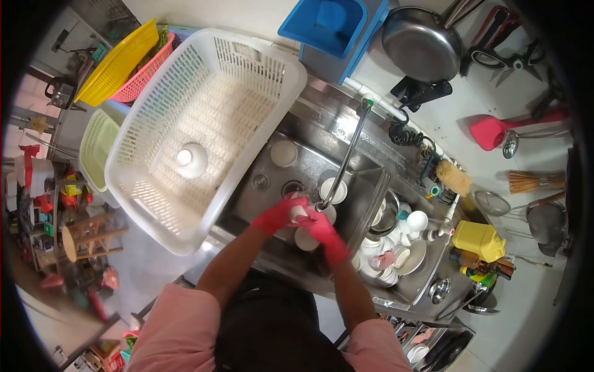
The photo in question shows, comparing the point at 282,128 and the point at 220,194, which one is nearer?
the point at 220,194

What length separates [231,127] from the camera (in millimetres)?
555

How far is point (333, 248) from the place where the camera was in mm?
493

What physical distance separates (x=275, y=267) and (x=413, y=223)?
65.9 centimetres

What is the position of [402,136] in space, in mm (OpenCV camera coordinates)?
(289, -148, 420)

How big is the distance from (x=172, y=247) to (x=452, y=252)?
113.2 cm

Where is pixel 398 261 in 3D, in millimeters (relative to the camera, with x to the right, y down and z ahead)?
(541, 346, 803)

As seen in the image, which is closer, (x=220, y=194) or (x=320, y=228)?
(x=220, y=194)

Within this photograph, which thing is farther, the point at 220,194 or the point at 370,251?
the point at 370,251

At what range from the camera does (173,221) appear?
18.12 inches

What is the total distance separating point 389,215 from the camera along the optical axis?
2.738 feet

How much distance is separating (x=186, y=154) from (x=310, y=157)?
21.49 inches

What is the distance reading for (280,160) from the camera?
793mm

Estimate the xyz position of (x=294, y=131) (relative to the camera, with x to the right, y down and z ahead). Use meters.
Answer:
(0.012, -0.280, 0.833)

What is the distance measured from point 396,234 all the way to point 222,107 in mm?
928

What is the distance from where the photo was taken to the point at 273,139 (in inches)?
33.29

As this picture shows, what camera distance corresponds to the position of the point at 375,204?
0.622 metres

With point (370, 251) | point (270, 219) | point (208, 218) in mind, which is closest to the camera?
point (208, 218)

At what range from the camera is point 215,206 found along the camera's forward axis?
1.237 ft

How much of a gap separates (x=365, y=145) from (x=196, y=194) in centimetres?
59.0

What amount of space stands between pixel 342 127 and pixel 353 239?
38.6 centimetres

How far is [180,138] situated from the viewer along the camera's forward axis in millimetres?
543

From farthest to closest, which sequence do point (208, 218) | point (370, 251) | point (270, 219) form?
point (370, 251) → point (270, 219) → point (208, 218)
